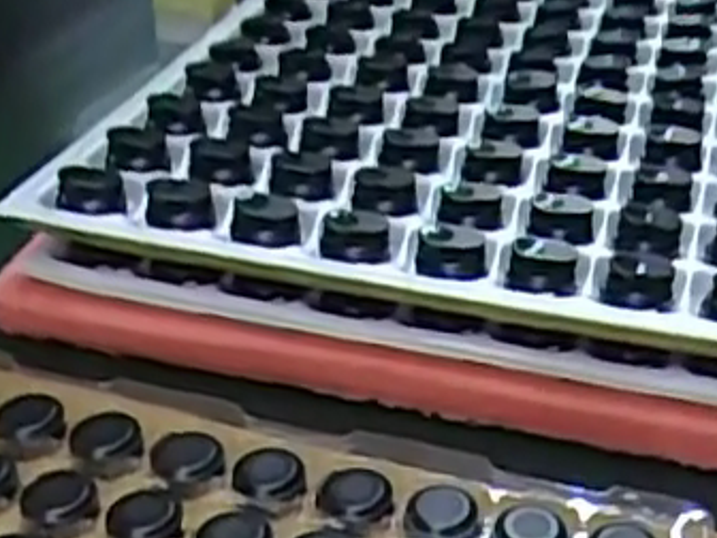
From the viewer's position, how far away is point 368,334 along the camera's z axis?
536 mm

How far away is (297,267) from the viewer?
20.72 inches

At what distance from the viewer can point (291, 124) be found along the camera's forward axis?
63.0 centimetres

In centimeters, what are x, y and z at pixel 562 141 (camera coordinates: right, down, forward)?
(10.4, -6.5, 61.8)

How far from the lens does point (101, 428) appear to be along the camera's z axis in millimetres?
518

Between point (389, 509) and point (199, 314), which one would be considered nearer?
point (389, 509)

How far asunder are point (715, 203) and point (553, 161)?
80 millimetres

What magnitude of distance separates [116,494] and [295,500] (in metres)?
0.072

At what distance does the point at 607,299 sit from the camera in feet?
1.637

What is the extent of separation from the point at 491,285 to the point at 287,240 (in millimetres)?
96

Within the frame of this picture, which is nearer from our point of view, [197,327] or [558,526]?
[558,526]

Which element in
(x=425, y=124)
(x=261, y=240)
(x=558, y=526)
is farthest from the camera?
(x=425, y=124)

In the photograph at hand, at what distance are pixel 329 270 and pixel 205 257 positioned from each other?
0.187 ft

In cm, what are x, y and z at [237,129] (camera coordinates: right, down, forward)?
(-6.1, -7.0, 62.6)

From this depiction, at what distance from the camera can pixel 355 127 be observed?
0.624 metres

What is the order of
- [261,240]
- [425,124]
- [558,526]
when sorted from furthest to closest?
[425,124] > [261,240] > [558,526]

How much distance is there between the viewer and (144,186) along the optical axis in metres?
0.573

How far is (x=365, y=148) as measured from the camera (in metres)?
0.623

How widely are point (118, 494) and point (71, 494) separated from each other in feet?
0.060

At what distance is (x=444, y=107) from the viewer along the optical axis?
637 mm

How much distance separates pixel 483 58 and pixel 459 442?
0.912ft

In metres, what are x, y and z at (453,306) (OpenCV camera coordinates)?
(0.040, 0.016, 0.514)
